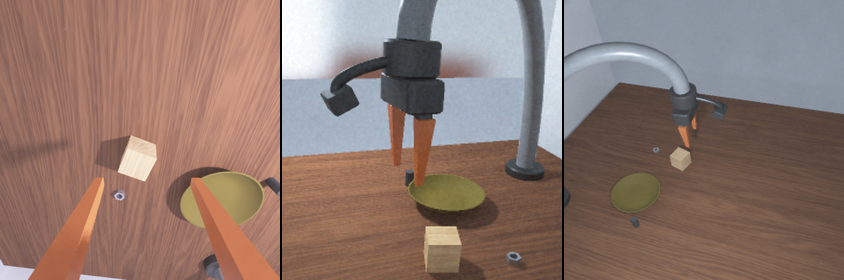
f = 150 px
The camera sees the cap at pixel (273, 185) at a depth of 0.274 m.
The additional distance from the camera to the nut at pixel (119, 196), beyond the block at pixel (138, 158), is 0.095 m.
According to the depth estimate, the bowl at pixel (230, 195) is 0.308 m from the camera.
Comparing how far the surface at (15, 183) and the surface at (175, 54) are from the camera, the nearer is the surface at (175, 54).
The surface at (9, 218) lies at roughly 0.386 m from the camera.
